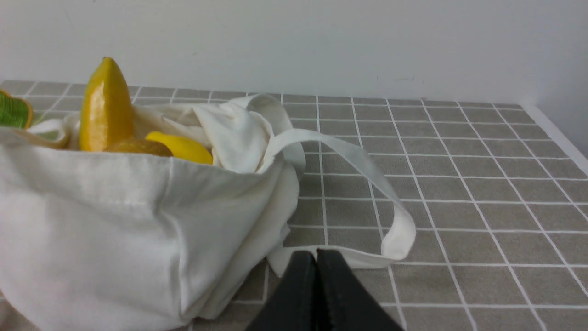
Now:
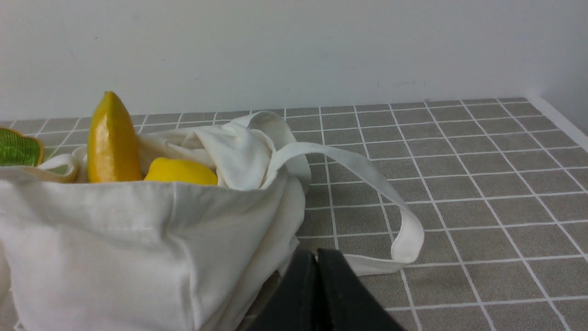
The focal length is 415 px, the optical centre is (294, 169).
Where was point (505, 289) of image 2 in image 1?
[489, 293]
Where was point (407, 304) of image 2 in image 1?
[393, 300]
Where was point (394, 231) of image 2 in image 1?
[384, 227]
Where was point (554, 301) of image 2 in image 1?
[536, 309]
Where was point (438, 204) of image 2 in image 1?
[428, 203]
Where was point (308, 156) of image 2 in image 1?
[303, 144]
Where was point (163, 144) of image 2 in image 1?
[159, 118]
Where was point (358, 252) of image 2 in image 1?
[347, 245]
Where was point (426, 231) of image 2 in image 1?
[417, 229]
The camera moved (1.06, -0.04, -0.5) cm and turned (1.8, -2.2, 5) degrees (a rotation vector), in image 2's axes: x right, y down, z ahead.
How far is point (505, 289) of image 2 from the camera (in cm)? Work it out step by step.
In image 1: (489, 293)
Lens distortion: small
Without the rotation = (489, 293) rotated by (-1.8, 2.2, -5) degrees = (522, 291)
Parallax in x = 522 - 505 = 17 px
Pixels from centre = 522 - 294 = 228 px
Depth = (focal length * move right - pixels from centre * move ahead) / parallax = (415 * 1.06 - 228 * (-0.5)) / 17 = (439.9 - (-114)) / 17 = 553.9 / 17 = 32.6 cm
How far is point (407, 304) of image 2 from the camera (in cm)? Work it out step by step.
In image 1: (393, 300)
Lens distortion: small
Without the rotation = (393, 300) rotated by (-1.8, 2.2, -5) degrees = (423, 306)
Parallax in x = 423 - 407 = 16 px
Pixels from centre = 423 - 294 = 129 px
Depth = (focal length * move right - pixels from centre * move ahead) / parallax = (415 * 1.06 - 129 * (-0.5)) / 16 = (439.9 - (-64.5)) / 16 = 504.4 / 16 = 31.5 cm
